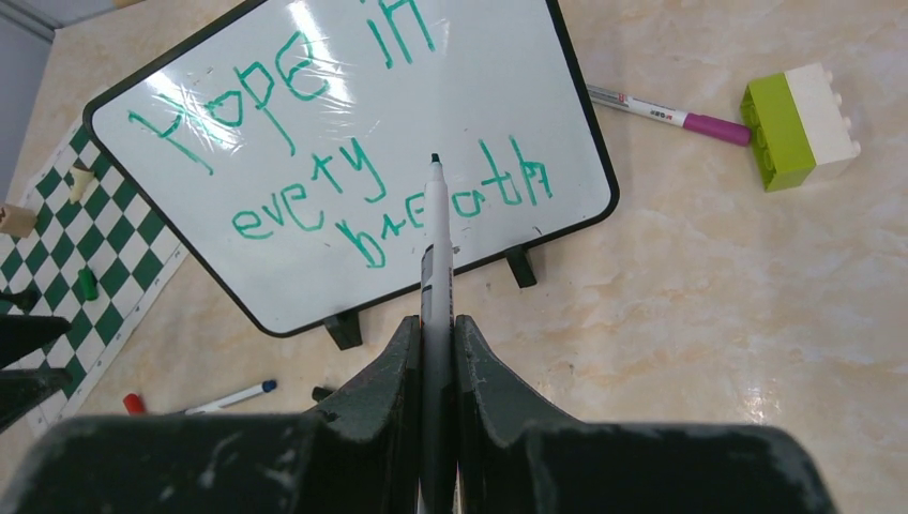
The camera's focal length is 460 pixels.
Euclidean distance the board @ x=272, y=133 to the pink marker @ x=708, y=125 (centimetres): 28.9
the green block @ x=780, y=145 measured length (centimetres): 7.0
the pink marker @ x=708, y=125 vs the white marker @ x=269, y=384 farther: white marker
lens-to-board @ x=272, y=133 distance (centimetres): 29.3
